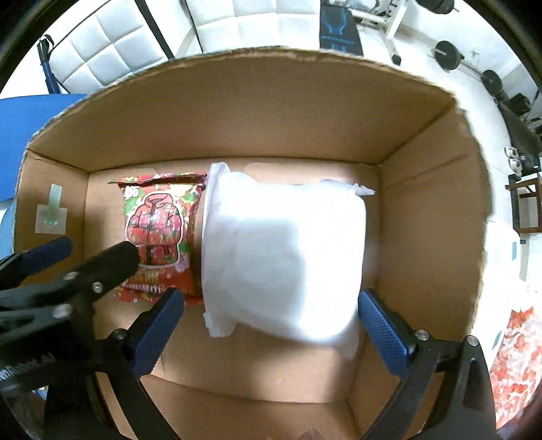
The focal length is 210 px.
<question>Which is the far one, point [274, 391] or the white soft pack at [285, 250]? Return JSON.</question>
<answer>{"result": "point [274, 391]"}</answer>
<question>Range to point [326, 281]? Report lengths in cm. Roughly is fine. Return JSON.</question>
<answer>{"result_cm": 10}</answer>
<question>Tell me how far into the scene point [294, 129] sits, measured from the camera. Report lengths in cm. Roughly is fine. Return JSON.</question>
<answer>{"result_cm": 10}</answer>
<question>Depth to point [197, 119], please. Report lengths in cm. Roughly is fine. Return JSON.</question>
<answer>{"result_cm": 9}</answer>
